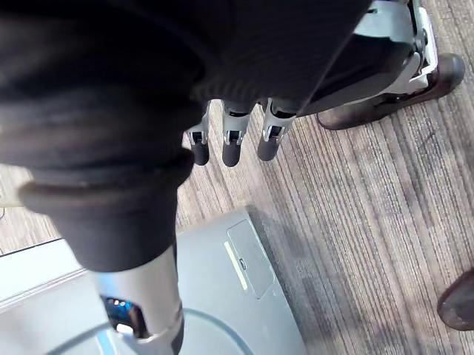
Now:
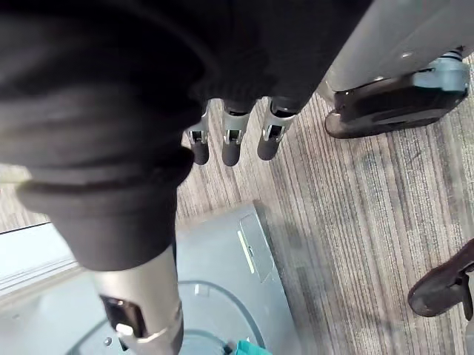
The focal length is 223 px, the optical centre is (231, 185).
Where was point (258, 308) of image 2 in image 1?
[255, 332]
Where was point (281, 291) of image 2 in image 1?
[286, 307]
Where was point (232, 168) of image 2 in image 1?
[222, 173]
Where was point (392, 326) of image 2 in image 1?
[421, 343]
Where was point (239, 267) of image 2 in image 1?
[228, 285]
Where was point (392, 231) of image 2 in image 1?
[409, 229]
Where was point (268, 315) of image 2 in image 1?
[270, 338]
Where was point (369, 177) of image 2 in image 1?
[374, 167]
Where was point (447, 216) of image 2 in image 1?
out of view
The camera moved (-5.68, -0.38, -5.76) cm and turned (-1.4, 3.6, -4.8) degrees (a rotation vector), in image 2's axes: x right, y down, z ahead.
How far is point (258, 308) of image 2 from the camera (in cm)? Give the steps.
Match in image 1: (255, 332)
Lens distortion: small
Without the rotation = (255, 332) rotated by (1.4, -3.6, 4.8) degrees = (229, 325)
Shift in x = 229 - 258 = -29 px
Pixels from centre = 229 - 231 = -2 px
Depth = (focal length · move right - pixels from centre · move ahead) / shift = (223 · (-5.68) - (-2) · (-5.76)) / (-29) = (-1266.64 - 11.52) / (-29) = -1278.16 / (-29) = 44.1 cm
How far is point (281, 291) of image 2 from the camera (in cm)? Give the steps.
Match in image 1: (286, 307)
Lens distortion: small
Without the rotation = (286, 307) rotated by (1.4, -3.6, 4.8) degrees = (261, 302)
Shift in x = 261 - 281 = -20 px
Pixels from centre = 261 - 231 = 30 px
Depth = (focal length · move right - pixels from centre · move ahead) / shift = (223 · (-5.68) - 30 · (-5.76)) / (-20) = (-1266.64 - (-172.8)) / (-20) = -1093.84 / (-20) = 54.7 cm
